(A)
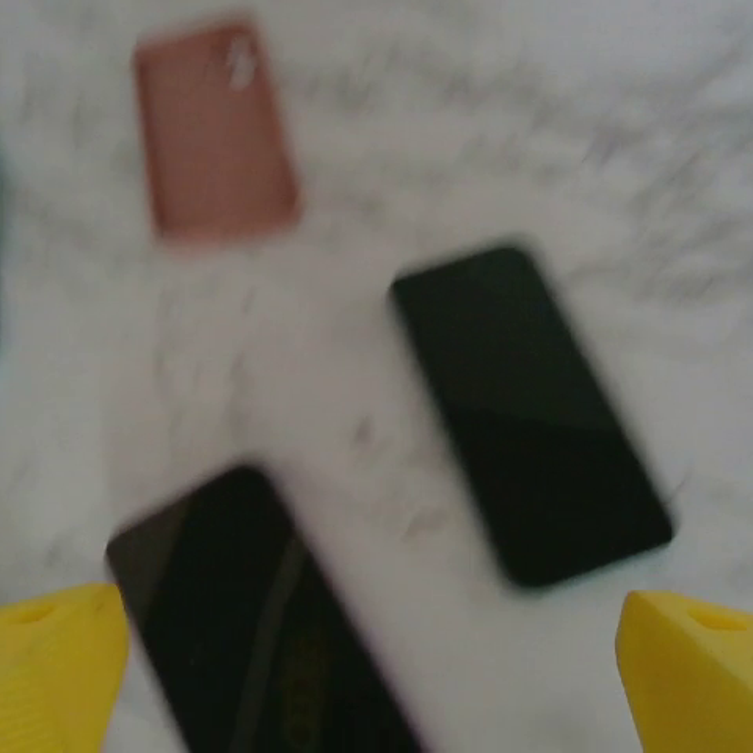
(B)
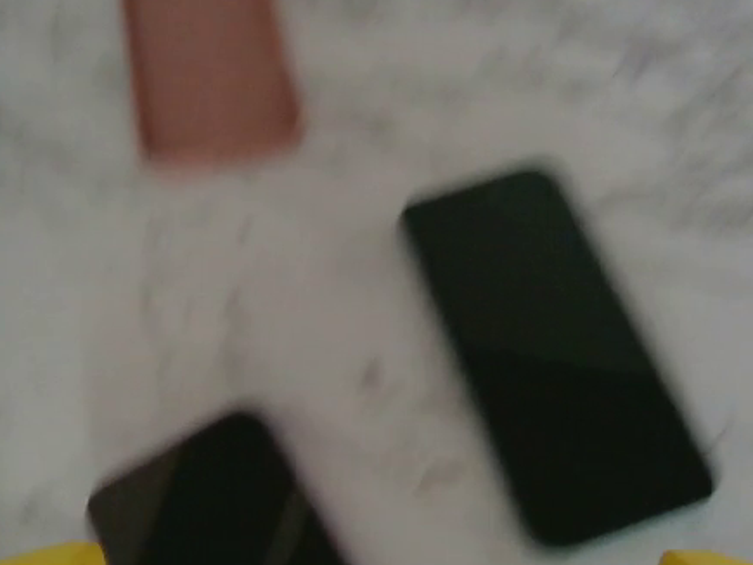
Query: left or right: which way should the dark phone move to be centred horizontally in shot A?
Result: Left
